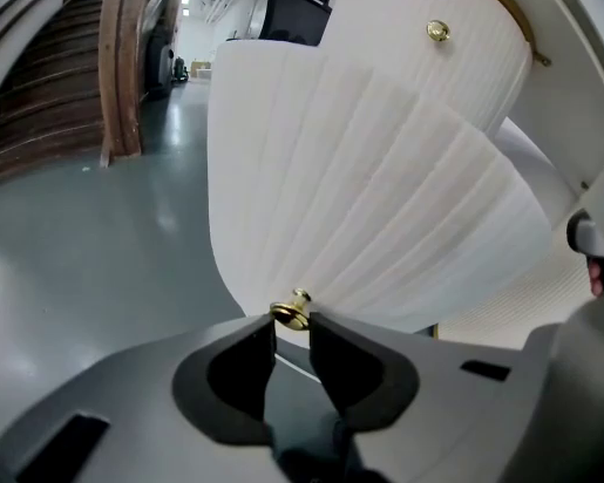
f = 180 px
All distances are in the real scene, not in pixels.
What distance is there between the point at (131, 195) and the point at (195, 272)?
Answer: 431 millimetres
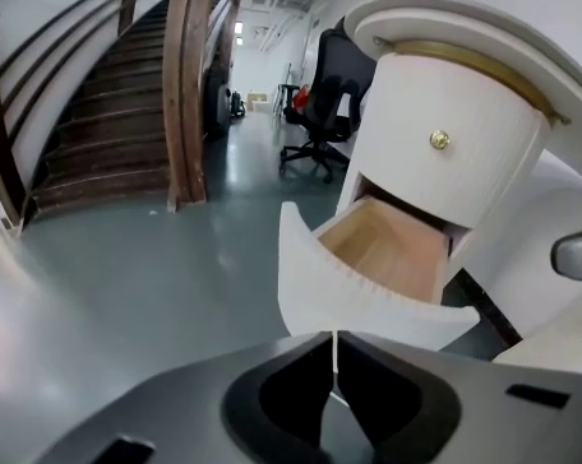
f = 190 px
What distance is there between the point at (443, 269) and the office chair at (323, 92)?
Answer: 1297 millimetres
